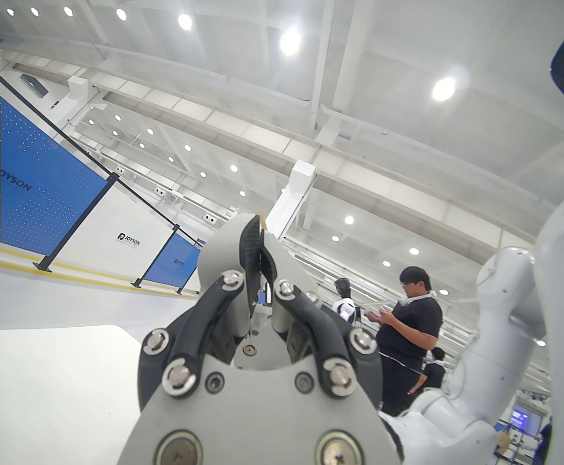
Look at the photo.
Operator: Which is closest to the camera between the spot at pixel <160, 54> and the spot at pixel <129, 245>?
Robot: the spot at pixel <129, 245>
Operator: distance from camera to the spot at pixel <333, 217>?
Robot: 9.02 metres
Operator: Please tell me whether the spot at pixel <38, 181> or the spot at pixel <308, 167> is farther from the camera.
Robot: the spot at pixel <308, 167>
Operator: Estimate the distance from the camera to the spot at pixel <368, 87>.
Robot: 5.93 metres
